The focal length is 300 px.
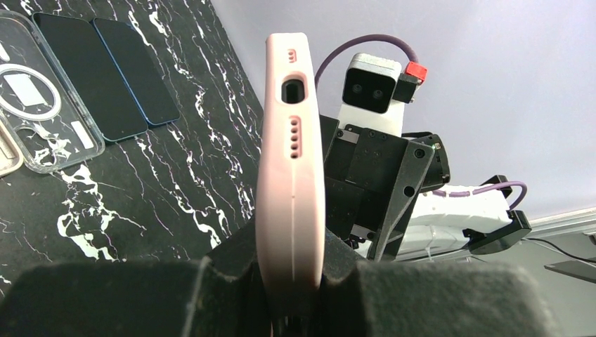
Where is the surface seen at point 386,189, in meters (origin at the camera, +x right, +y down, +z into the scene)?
(0.078, 0.015, 0.251)

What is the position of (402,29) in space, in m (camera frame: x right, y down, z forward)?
(0.232, -0.299, 0.636)

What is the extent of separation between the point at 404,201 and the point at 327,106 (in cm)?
54.6

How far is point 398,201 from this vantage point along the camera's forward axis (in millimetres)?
224

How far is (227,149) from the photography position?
55.0 cm

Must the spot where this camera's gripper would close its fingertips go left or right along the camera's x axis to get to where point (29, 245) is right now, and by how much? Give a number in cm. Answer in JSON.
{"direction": "left", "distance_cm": 21.2}

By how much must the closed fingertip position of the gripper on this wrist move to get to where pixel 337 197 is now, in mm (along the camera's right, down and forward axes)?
(41, 5, 111)

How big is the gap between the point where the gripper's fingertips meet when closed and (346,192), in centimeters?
12.0

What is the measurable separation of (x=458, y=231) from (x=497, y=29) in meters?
0.412

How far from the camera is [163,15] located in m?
0.506

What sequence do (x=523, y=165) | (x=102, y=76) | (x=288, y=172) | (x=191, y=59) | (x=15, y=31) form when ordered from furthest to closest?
1. (x=523, y=165)
2. (x=191, y=59)
3. (x=102, y=76)
4. (x=15, y=31)
5. (x=288, y=172)

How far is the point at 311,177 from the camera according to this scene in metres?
0.067

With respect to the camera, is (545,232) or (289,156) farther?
(545,232)

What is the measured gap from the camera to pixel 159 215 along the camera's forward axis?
370mm

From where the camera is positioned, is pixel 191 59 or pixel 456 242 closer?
pixel 456 242

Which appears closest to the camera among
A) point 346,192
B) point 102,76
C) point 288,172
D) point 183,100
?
point 288,172

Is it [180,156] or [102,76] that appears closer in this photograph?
[102,76]

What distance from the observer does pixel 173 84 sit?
471 millimetres

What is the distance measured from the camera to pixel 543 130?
63.9cm

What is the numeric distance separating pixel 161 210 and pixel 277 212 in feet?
1.153

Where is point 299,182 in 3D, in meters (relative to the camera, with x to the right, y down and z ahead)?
(0.002, 0.002, 0.066)

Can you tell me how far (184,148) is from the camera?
1.471ft

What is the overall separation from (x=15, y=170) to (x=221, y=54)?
18.63 inches

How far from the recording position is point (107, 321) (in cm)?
3.0

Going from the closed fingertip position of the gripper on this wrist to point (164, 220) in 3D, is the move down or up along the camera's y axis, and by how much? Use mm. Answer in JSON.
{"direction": "down", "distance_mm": 43}

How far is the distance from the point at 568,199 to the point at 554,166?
91 mm

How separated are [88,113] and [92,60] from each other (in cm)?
7.5
